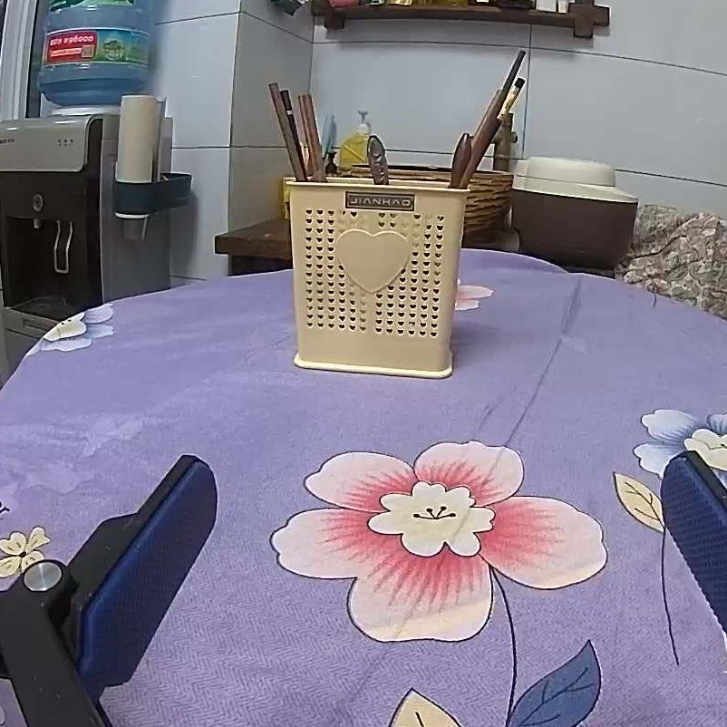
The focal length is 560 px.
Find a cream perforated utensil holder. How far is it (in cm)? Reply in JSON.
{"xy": [374, 255], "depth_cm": 42.8}
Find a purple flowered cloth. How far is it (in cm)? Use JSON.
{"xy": [440, 655], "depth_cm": 18.8}
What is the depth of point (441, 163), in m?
1.434
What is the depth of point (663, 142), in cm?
132.0
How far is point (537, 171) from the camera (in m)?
0.946
